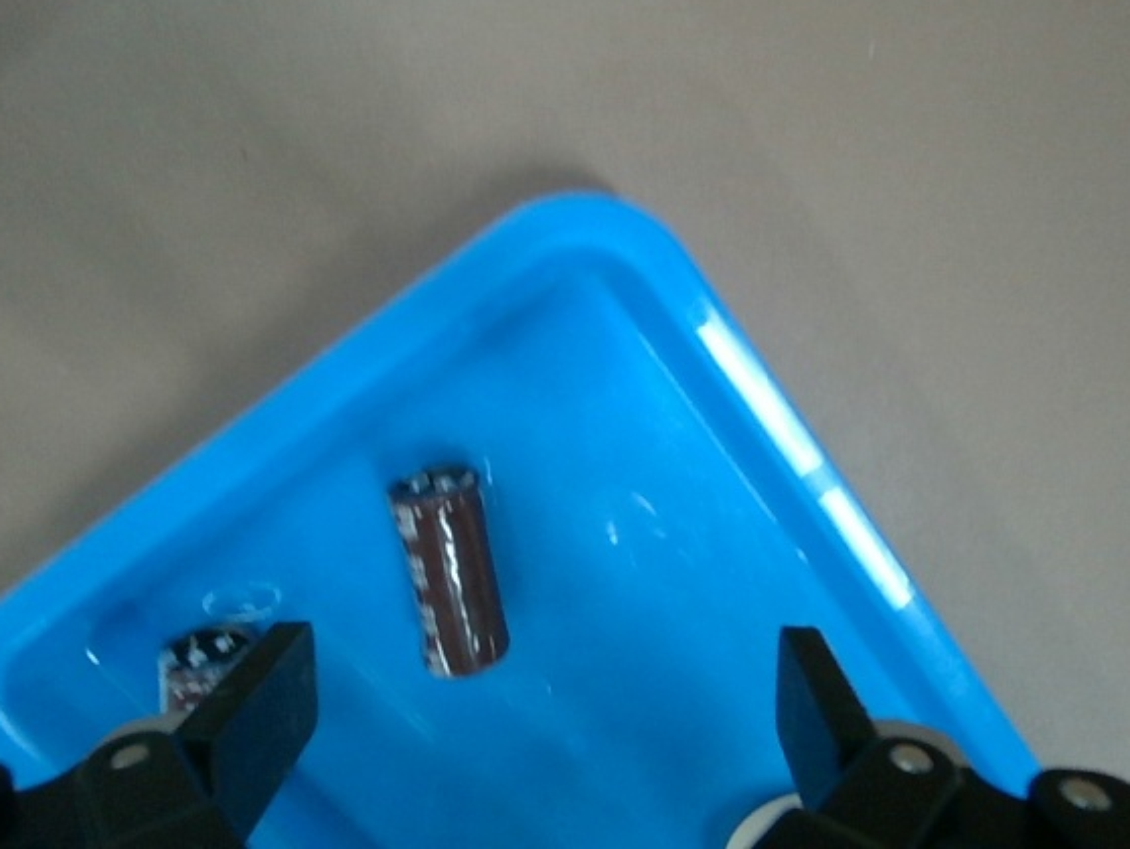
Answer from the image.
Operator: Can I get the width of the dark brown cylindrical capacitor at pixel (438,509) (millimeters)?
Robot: 24 millimeters
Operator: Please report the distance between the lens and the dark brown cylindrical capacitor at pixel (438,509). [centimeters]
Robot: 23 centimeters
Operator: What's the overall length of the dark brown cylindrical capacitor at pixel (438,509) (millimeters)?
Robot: 64 millimeters
